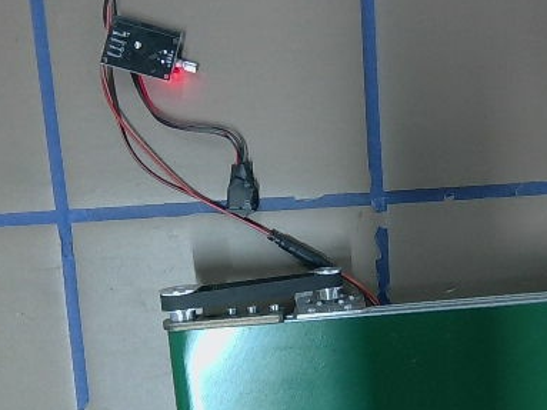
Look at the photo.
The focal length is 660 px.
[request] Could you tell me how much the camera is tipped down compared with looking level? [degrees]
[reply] approx. 84 deg
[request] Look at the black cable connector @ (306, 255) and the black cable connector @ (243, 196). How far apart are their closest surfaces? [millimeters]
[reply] approx. 21 millimeters
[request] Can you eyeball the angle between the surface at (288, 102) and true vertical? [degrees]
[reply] approx. 90 deg
